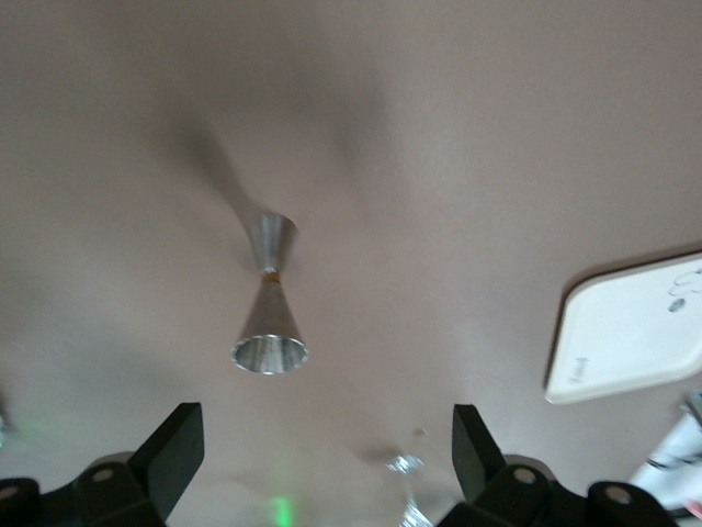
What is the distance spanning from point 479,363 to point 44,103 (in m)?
0.516

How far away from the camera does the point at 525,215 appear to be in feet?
1.196

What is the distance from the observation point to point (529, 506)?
9.3cm

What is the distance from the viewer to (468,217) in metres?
0.360

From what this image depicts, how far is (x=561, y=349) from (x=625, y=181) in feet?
0.872

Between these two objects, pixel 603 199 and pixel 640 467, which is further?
pixel 640 467

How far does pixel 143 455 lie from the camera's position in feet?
0.383

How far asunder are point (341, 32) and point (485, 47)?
88 millimetres

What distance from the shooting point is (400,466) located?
83.8 centimetres

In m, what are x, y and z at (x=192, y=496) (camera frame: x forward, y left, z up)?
(0.847, 0.325, -0.459)

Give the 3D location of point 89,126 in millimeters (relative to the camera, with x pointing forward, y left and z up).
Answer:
(266, 167, 89)

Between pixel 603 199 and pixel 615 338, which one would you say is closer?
pixel 603 199

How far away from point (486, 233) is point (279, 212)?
18.1 centimetres

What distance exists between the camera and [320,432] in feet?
2.195

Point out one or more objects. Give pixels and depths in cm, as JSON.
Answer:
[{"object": "steel jigger", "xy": [268, 312], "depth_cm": 27.8}]

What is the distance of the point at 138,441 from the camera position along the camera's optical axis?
0.627 metres

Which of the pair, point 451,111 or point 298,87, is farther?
point 451,111

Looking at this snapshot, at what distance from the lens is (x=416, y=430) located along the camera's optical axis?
0.709m
